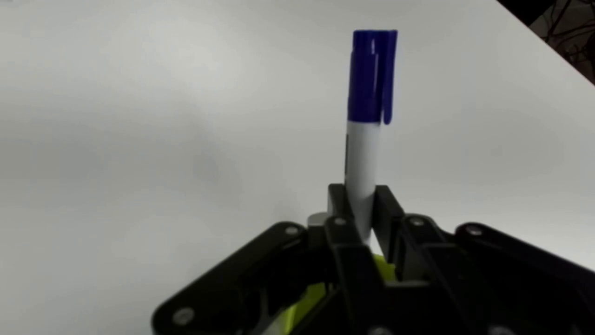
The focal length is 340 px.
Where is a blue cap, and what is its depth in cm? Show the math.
Position in the image: (374, 42)
Endpoints: (368, 122), (375, 30)
Span in pixels = √((375 − 368)² + (122 − 30)²) = 92 px
Actual span ≈ 3.6 cm
Depth = focal length × actual span ÷ span in pixels = 340 × 3.6 ÷ 92 = 13.3 cm
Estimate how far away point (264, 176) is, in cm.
29.7
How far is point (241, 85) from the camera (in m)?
0.320
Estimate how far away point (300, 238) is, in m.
0.116
